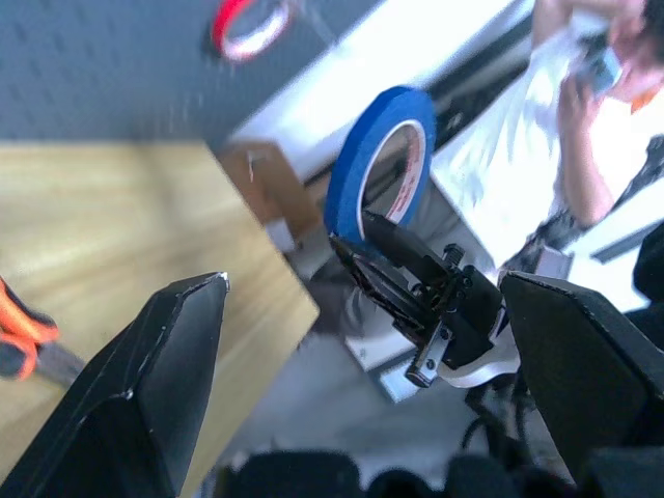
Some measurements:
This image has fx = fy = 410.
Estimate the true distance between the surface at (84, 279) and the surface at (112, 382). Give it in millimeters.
270 mm
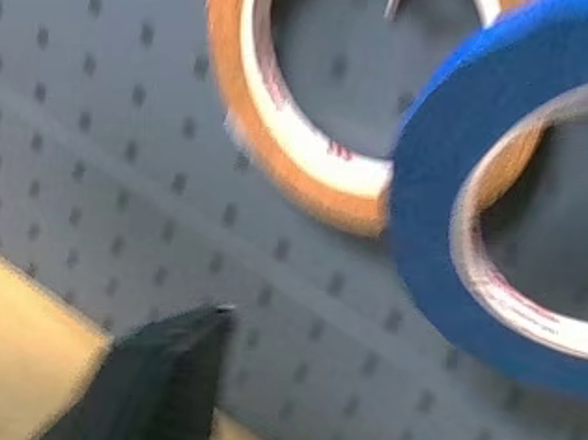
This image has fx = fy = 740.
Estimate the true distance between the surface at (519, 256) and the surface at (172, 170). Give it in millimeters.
132 mm
